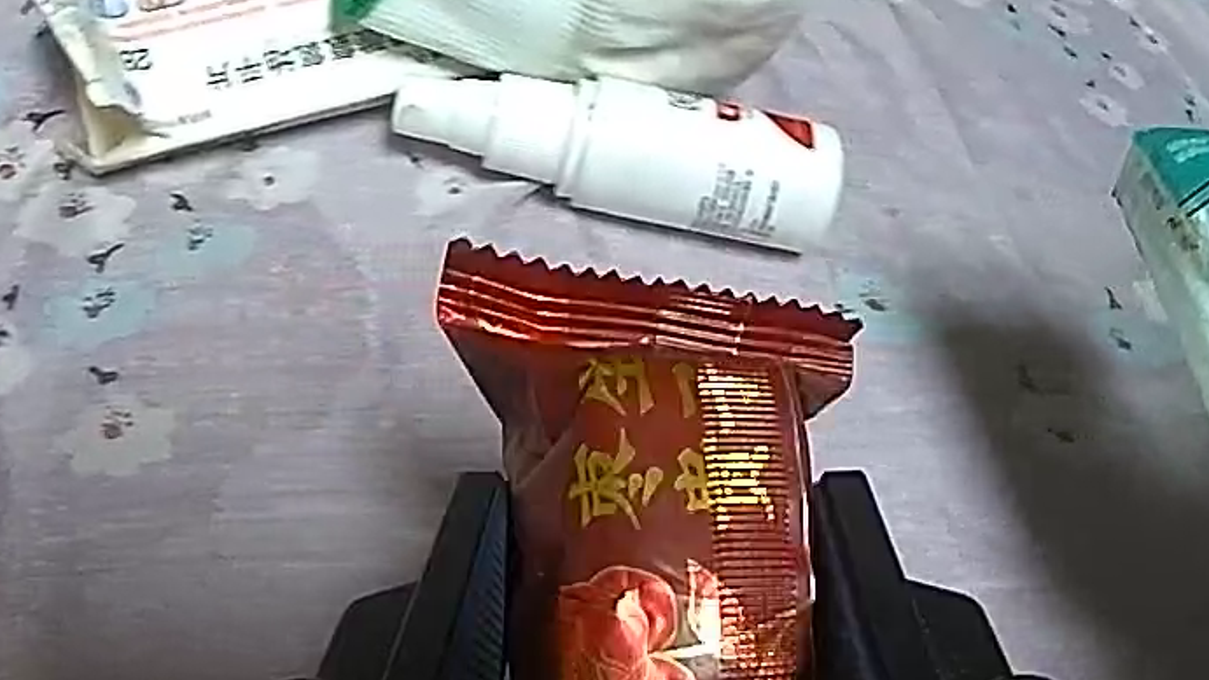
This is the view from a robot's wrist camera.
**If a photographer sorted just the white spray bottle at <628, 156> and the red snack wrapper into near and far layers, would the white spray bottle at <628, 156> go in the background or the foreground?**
the background

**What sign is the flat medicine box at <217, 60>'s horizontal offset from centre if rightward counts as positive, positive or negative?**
negative

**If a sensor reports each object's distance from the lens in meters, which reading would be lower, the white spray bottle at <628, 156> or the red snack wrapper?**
the red snack wrapper

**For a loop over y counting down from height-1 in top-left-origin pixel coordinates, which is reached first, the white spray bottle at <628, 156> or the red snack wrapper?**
the red snack wrapper

